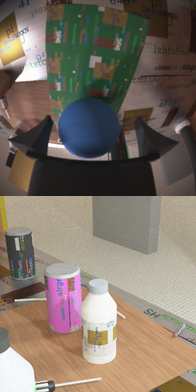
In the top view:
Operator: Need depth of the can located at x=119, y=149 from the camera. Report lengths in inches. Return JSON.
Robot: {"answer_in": 10.8}
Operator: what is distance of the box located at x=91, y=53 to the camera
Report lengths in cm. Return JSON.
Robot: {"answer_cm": 8.6}
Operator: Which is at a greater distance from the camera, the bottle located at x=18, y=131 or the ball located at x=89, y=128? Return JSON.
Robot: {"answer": "bottle"}
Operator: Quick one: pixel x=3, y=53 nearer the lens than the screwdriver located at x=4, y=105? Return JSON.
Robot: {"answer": true}
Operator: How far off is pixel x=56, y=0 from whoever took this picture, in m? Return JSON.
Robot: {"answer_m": 0.100}
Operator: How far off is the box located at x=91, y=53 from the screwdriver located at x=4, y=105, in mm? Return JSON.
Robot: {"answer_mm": 371}
